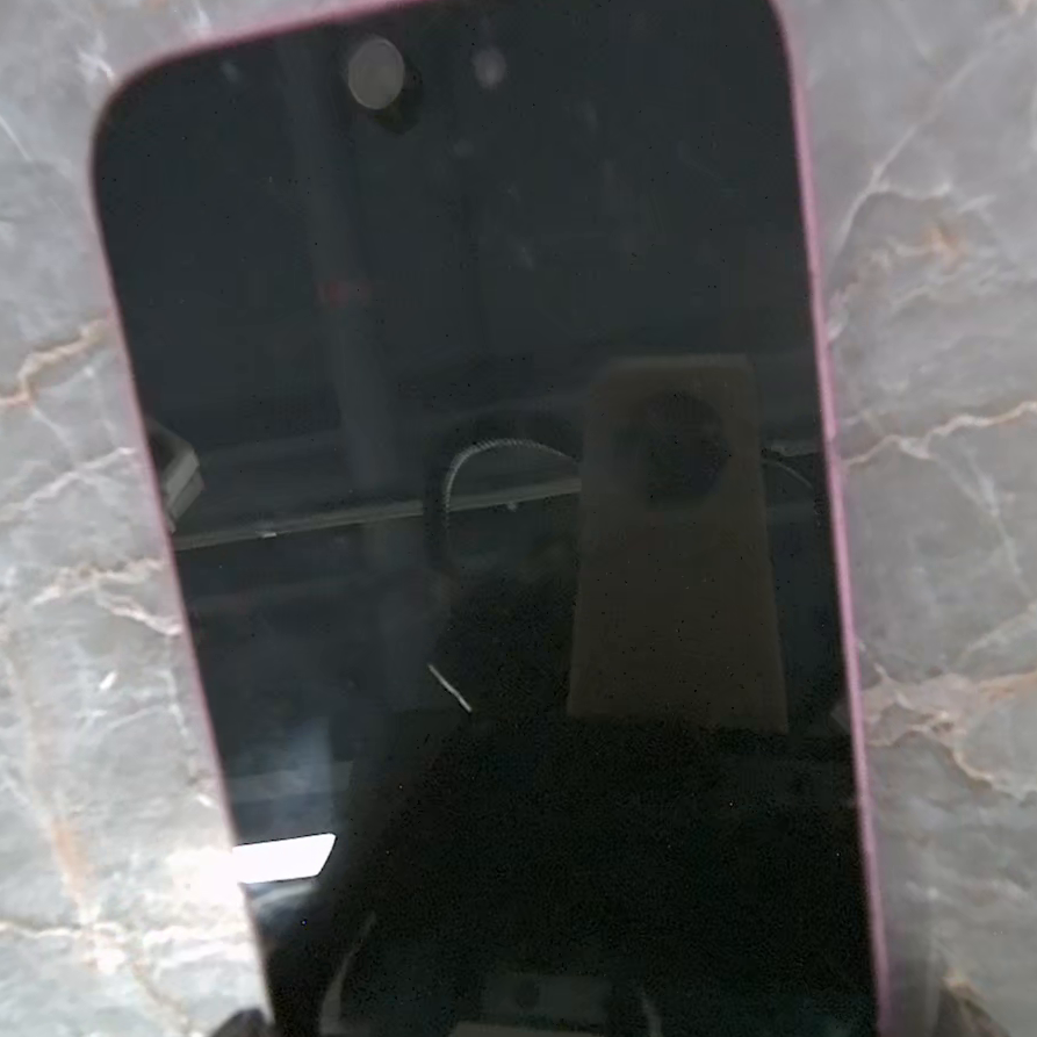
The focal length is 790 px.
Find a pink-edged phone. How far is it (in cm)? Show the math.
Pixel: (459, 223)
Opposite edges: (206, 699), (846, 626)
Size in the image = √((846 − 206)² + (699 − 626)²) = 644 px
Physical size ≈ 7.4 cm
Depth = focal length × physical size / size in the image = 790 × 7.4 / 644 = 9.1 cm
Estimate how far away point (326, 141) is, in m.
0.082
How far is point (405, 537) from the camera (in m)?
0.087
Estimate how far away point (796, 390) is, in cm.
8.3
